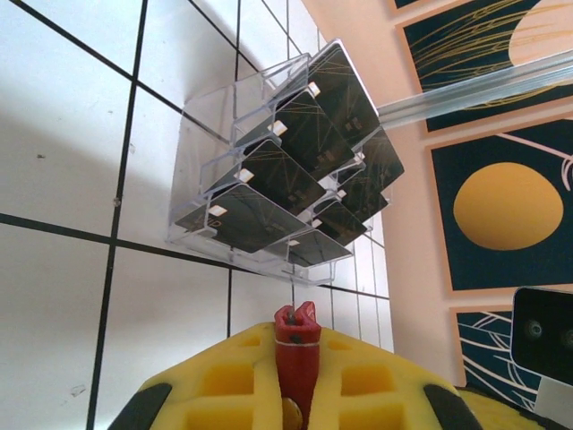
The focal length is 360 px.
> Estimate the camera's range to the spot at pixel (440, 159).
about 76.7 centimetres
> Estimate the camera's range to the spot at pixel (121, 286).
about 18.5 centimetres
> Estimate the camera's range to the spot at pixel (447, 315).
about 67.6 centimetres
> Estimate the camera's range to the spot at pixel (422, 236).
about 73.6 centimetres
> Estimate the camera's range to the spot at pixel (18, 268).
about 14.5 centimetres
